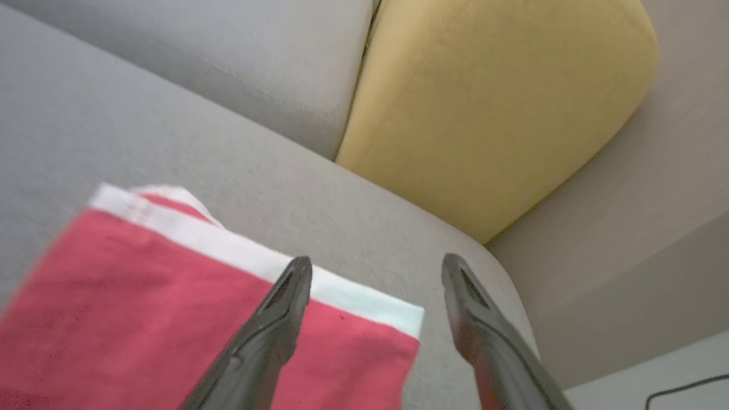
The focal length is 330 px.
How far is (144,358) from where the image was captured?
0.595 ft

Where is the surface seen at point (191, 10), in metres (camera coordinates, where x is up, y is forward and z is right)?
(0.317, 0.563, -0.283)

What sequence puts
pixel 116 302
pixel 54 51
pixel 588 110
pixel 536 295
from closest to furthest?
pixel 116 302 → pixel 54 51 → pixel 588 110 → pixel 536 295

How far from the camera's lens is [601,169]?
1.577ft

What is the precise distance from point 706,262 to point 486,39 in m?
0.341

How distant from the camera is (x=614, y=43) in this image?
0.380 metres

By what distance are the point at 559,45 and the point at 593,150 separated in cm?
14.3

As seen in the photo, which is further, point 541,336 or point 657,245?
point 541,336

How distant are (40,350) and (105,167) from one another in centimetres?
14.8

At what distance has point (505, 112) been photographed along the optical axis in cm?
40.7

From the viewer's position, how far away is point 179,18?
1.752 feet

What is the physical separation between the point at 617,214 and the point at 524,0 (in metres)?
0.290

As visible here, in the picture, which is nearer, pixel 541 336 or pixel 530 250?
pixel 541 336

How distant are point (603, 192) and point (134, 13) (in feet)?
2.358

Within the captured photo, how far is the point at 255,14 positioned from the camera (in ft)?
2.244

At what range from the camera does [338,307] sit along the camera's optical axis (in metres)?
0.267

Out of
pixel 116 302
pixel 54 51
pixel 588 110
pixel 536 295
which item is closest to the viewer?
pixel 116 302

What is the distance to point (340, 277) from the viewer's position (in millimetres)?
294

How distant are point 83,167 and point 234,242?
0.125 meters

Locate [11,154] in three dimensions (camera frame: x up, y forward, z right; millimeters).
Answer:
(36, 228, -249)

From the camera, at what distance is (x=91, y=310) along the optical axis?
187mm

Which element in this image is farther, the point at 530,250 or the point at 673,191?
the point at 530,250

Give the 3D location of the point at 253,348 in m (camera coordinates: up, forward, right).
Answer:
(-0.033, 0.073, -0.026)
